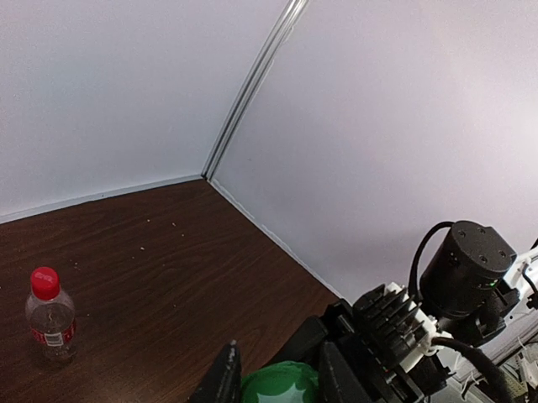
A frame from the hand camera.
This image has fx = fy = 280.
Direction to move the gripper sideways, toward the short bottle at pixel (49,306): left.
The cap at pixel (44,279) is out of line with the gripper, and to fix that it must be moved in the image to the right.
